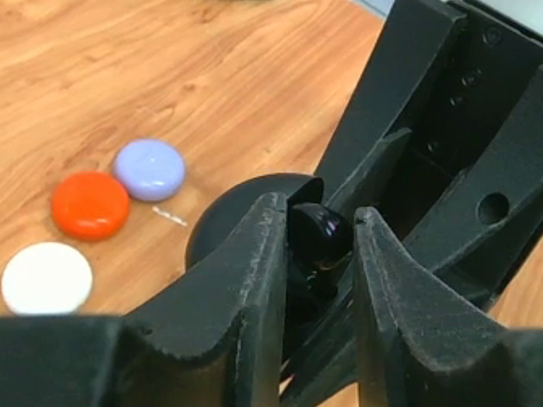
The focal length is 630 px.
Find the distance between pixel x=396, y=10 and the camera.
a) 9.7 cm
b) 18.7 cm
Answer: b)
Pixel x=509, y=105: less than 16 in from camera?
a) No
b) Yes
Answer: b)
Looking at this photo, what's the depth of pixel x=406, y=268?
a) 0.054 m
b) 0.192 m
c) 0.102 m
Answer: c)
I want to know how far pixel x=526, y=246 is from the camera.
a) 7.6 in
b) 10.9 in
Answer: a)
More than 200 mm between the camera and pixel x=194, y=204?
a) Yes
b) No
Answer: a)
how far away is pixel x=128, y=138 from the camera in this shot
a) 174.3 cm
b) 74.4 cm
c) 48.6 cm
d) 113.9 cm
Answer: c)
